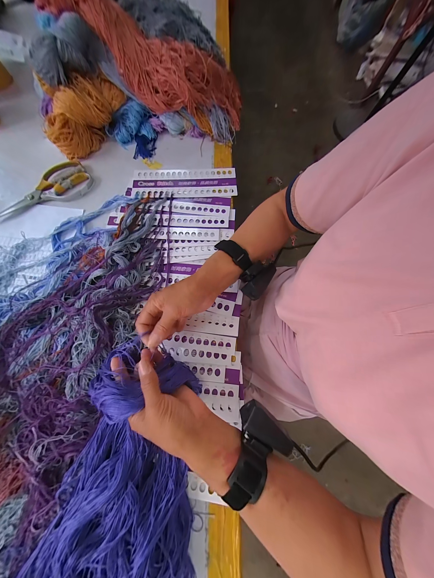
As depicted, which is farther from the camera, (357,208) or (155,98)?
(155,98)

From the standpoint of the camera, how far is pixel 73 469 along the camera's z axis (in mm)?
249

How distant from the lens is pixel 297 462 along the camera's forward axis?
0.818 metres

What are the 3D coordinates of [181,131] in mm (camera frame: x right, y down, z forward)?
(-94, -414, 486)

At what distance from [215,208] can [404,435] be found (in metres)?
0.430

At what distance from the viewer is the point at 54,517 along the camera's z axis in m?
0.249

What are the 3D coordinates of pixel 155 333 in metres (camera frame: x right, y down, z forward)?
(-0.087, 0.063, 0.263)

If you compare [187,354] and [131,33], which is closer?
[187,354]

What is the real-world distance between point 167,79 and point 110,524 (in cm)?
76.5

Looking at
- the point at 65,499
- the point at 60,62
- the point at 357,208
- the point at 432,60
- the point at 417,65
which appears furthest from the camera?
the point at 417,65

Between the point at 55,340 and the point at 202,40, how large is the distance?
0.743 metres

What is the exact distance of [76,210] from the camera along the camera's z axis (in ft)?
1.350

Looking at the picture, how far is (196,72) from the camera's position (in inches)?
16.03

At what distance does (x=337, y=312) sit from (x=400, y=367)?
2.50 inches

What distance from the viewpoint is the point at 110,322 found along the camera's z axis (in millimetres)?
335

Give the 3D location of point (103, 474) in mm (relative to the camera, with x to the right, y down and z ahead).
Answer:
(-153, 250, 249)

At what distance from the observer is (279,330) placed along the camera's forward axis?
34.0 centimetres

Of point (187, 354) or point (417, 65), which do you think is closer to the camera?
point (187, 354)

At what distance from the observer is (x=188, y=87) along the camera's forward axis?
401 millimetres

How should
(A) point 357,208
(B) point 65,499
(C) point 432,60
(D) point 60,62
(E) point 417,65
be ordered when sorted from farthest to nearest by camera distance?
(E) point 417,65
(C) point 432,60
(D) point 60,62
(B) point 65,499
(A) point 357,208

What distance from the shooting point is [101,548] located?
0.222 metres

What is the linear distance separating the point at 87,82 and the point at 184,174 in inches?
10.40

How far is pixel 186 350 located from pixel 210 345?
0.044 meters
